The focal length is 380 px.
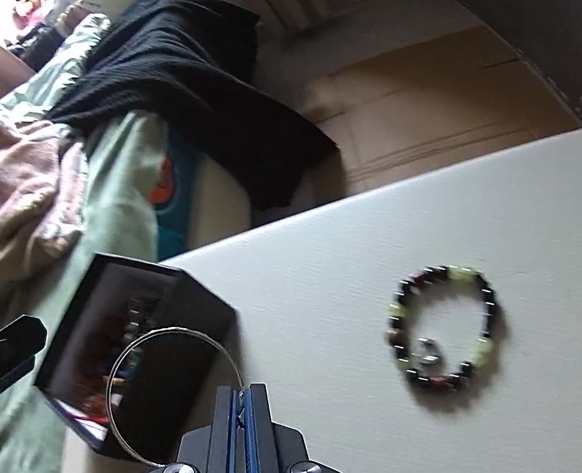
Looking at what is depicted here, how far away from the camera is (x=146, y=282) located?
259 millimetres

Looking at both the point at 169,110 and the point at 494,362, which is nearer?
the point at 494,362

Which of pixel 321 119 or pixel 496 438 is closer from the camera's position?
pixel 496 438

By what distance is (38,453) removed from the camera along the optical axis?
0.26 metres

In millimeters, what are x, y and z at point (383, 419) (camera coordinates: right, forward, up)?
(48, 171, -88)

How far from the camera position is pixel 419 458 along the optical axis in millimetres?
152

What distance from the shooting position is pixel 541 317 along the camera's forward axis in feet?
0.53

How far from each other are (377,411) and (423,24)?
131.7 centimetres

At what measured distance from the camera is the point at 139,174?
1.665 feet

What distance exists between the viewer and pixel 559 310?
157 mm

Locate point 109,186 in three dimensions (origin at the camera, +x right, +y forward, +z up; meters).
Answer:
(-0.237, 0.469, 0.073)

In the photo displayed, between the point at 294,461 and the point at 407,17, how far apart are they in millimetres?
1465

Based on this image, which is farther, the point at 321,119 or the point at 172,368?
the point at 321,119

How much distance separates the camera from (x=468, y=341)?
173 mm

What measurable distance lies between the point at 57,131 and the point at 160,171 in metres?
0.20

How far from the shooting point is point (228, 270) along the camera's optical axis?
27.3cm

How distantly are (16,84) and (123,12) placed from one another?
2.036 feet

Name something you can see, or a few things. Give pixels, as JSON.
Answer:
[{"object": "thin wire hoop", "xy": [131, 364]}]
